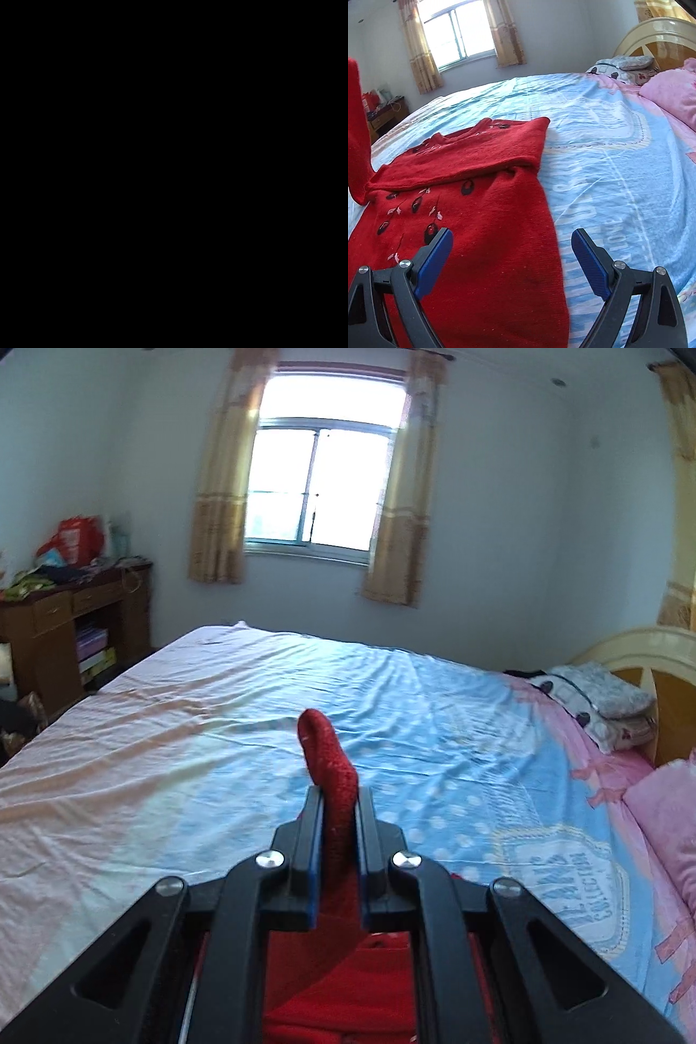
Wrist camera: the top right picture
Prompt: camera to the bed sheet at x=617, y=166 longer than camera to the red knit sweater at x=483, y=219? Reply YES or NO.
Response: YES

Prompt: How far does the red knit sweater at x=483, y=219 sit from the bed sheet at x=617, y=166? Reply in plain English.
Response: Close to 189 mm.

Prompt: Looking at this photo, what's the depth of the spot at pixel x=554, y=84? Reply in plain English.
Response: That's 725 mm.

Prompt: What depth would a depth sensor at the camera report for the spot at pixel x=509, y=206? Reply in plain English.
Response: Around 165 mm.

